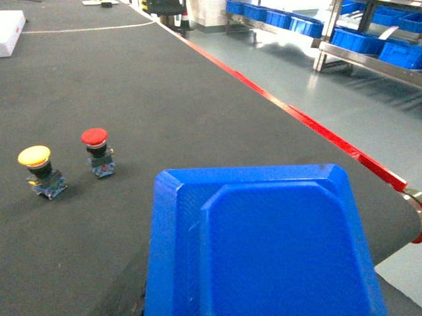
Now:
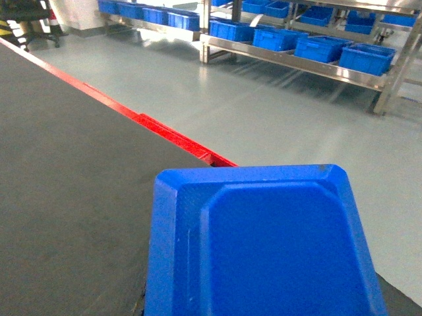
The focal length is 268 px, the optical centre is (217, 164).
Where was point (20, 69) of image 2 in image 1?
[182, 53]
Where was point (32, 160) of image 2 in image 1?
[203, 127]
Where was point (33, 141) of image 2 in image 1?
[202, 112]
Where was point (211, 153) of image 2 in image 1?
[361, 153]
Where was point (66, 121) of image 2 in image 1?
[225, 101]
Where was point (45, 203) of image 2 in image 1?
[219, 162]
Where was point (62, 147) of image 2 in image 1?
[225, 121]
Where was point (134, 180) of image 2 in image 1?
[290, 161]
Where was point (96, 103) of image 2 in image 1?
[247, 90]
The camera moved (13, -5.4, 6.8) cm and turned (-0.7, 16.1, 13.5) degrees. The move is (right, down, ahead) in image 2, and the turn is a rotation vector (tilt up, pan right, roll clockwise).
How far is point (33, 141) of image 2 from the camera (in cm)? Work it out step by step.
Match in image 1: (202, 112)
Lens distortion: small
Without the rotation = (202, 112) rotated by (0.7, -16.1, -13.5) degrees = (110, 120)
Shift in x = 110 - 33 = 77 px
Pixels from centre = 110 - 217 = -107 px
Depth = (focal length * move right - pixels from centre * move ahead) / shift = (268 * 13 - (-107) * 6.8) / 77 = (3484 - (-727.6)) / 77 = 4211.6 / 77 = 54.7 cm
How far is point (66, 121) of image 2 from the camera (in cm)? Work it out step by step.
Match in image 1: (225, 101)
Lens distortion: small
Without the rotation = (225, 101) rotated by (0.7, -16.1, -13.5) degrees = (133, 104)
Shift in x = 133 - 66 = 67 px
Pixels from centre = 133 - 217 = -84 px
Depth = (focal length * move right - pixels from centre * move ahead) / shift = (268 * 13 - (-84) * 6.8) / 67 = (3484 - (-571.2)) / 67 = 4055.2 / 67 = 60.5 cm
